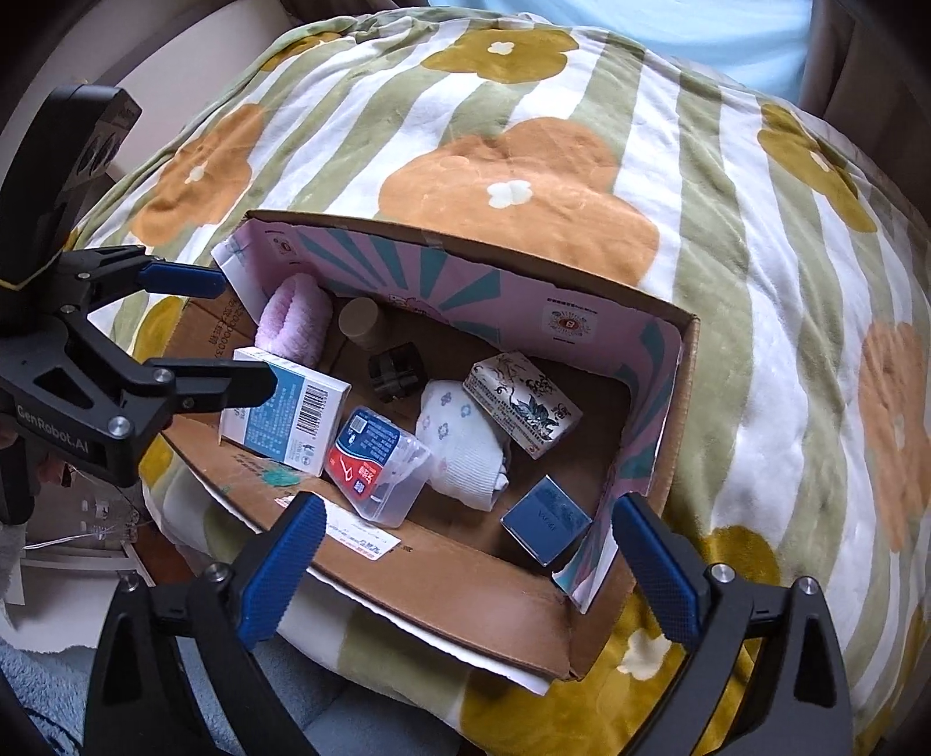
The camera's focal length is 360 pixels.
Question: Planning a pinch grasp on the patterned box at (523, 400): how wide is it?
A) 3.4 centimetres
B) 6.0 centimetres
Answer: B

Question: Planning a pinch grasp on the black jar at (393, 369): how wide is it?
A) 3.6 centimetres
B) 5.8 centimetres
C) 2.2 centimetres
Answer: A

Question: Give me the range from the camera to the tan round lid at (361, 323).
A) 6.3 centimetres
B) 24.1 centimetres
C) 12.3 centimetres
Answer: B

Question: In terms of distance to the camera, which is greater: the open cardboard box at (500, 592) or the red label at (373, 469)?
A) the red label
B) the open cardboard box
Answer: A

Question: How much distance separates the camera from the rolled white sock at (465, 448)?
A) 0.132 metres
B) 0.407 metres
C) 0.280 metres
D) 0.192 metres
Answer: D

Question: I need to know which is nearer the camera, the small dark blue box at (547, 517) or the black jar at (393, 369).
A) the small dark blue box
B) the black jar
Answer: A

